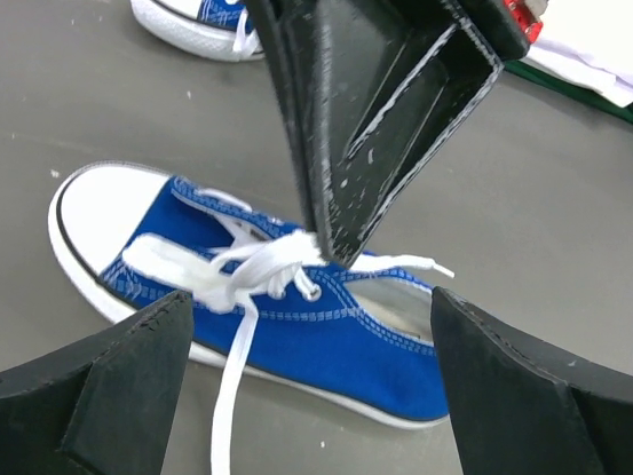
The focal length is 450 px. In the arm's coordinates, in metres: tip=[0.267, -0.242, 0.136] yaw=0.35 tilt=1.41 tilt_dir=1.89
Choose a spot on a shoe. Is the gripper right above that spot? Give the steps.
Shoe: at (190, 7)
Spot straight below the gripper: (282, 374)
Offset right in the picture ~ -0.082 m
Offset up in the picture ~ 0.266 m
Picture right, in the arm's axes = (cos(yaw), sin(yaw)) = (cos(0.35), sin(0.35)) = (0.939, 0.343)
Picture up, in the arm's axes = (-sin(yaw), cos(yaw)) = (-0.343, 0.939)
Move = offset right * picture right + offset up * picture up = -0.082 * (0.939, 0.343) + 0.266 * (-0.343, 0.939) = (-0.168, 0.222) m
Target = tip + move = (0.267, -0.242) + (-0.168, 0.222) = (0.099, -0.020) m
Length of the move = sqrt((-0.168)**2 + 0.222**2) = 0.278 m
Lined up (within 0.02 m)? 0.278 >= 0.02, so no
